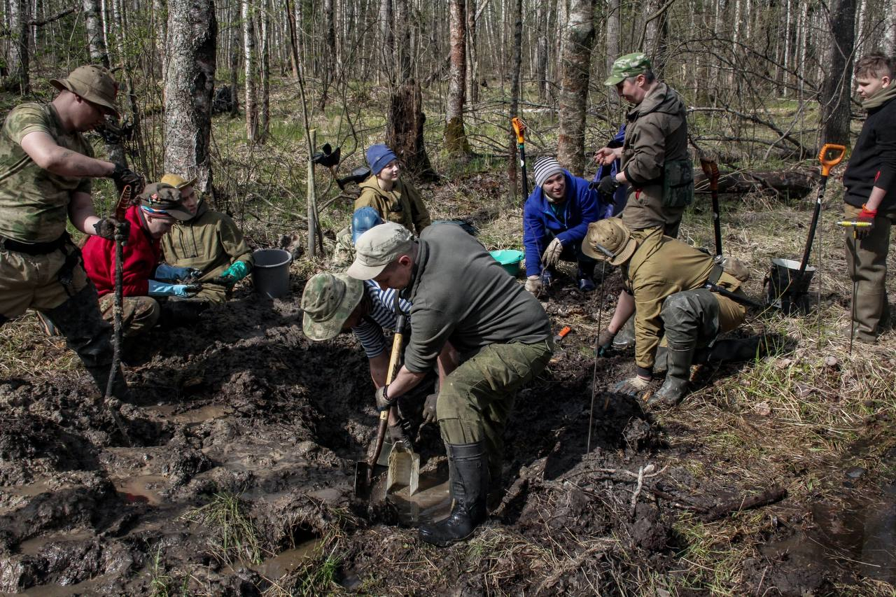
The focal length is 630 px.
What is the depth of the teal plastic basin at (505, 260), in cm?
603.9
